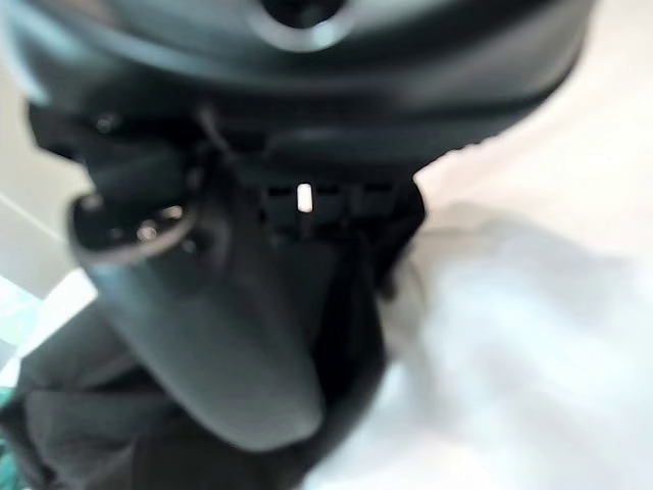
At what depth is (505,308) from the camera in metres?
0.11

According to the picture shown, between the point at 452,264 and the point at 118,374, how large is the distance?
166 mm

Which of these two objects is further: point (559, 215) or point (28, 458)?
point (28, 458)

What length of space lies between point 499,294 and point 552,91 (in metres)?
0.07

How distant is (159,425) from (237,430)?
0.06 m

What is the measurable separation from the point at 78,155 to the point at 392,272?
101 millimetres

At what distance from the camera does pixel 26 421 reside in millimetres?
154

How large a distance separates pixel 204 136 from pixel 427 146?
0.166 ft

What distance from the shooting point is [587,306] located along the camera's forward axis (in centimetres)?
9.9

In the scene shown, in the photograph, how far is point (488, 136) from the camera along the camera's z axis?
0.218 feet

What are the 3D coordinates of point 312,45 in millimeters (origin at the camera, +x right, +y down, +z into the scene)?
(-2, -37, 55)

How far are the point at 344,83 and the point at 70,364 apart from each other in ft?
0.68

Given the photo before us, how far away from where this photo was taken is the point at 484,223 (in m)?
0.13

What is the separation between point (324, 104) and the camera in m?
0.06

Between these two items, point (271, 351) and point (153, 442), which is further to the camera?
point (153, 442)

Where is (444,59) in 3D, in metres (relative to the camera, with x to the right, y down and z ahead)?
(0.021, -0.035, 0.055)

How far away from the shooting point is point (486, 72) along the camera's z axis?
0.193 feet

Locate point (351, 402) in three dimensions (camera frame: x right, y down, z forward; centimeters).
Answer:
(0.9, 5.0, 10.4)

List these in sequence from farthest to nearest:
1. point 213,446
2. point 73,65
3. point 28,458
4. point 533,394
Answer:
point 28,458
point 213,446
point 533,394
point 73,65

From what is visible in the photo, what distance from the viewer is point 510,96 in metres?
0.07

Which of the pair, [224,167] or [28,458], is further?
[28,458]

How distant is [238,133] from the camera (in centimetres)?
6.6

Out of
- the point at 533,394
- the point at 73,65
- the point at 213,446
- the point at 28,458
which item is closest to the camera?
the point at 73,65
